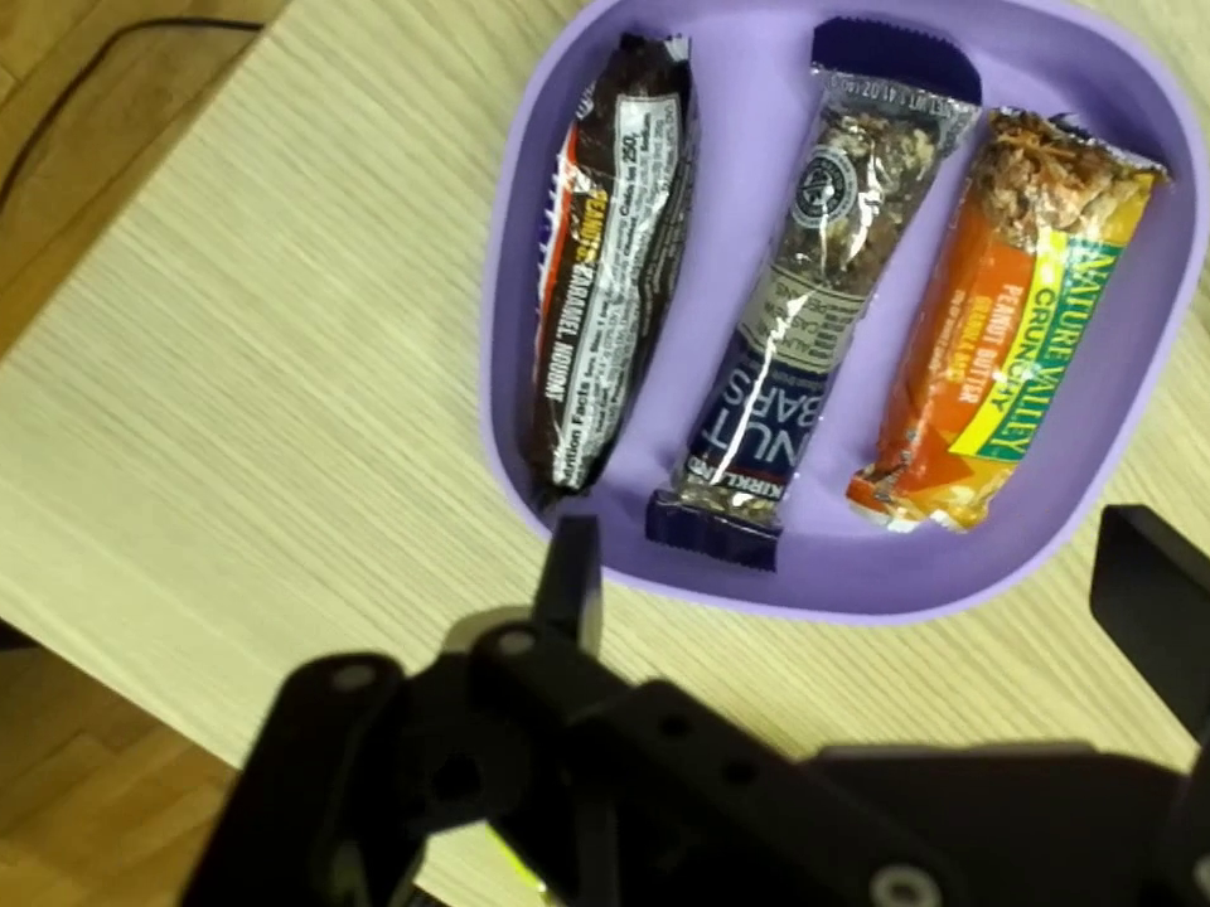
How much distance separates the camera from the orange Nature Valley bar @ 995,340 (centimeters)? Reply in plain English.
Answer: The range from the camera to the orange Nature Valley bar @ 995,340 is 24.7 cm.
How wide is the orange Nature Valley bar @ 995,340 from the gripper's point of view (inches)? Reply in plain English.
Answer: Edge to edge, the orange Nature Valley bar @ 995,340 spans 1.7 in.
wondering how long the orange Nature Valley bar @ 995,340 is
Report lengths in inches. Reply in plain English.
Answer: Lengthwise, the orange Nature Valley bar @ 995,340 comes in at around 4.7 in.
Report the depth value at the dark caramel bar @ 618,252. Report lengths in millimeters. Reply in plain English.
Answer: From the lens, the dark caramel bar @ 618,252 is about 247 mm away.
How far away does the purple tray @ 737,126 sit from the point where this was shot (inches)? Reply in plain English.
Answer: In this image, the depth of the purple tray @ 737,126 is roughly 9.9 in.
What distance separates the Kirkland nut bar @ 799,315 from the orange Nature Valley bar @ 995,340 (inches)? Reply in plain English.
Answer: The Kirkland nut bar @ 799,315 and the orange Nature Valley bar @ 995,340 sit about 2.1 in from each other.
